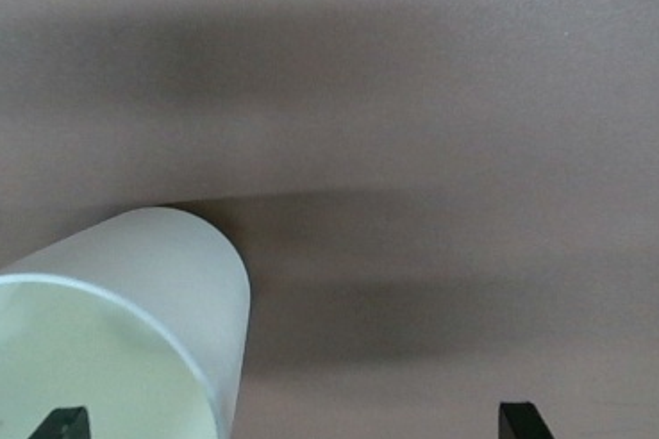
Input: does the gripper need to shift right to line up with the cup at (149, 288)
Output: Nope
